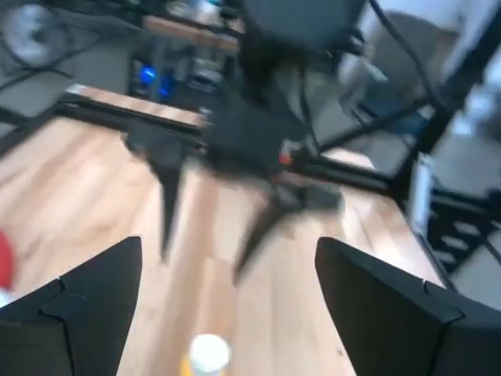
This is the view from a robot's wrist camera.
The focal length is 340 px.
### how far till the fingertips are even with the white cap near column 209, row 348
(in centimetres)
9.5

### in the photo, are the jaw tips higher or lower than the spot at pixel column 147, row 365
higher

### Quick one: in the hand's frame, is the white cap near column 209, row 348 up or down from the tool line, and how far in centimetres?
down by 13.6

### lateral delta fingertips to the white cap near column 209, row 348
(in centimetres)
left by 0.8

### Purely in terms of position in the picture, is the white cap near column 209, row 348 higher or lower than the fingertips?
lower

